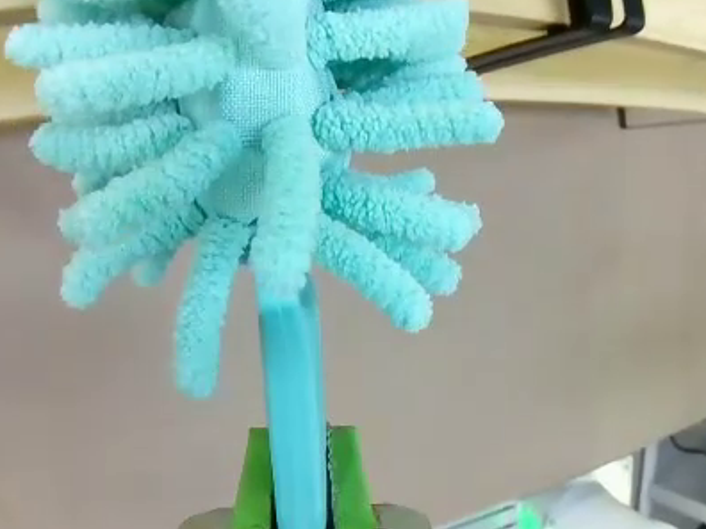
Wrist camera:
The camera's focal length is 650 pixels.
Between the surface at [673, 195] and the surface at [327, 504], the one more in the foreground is the surface at [327, 504].
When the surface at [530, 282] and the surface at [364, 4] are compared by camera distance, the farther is the surface at [530, 282].
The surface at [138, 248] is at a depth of 9.4 cm.
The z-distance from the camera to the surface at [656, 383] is 74.7 cm.
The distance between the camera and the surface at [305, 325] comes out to 10.0 cm.
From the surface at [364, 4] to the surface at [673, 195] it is 75.6 cm.
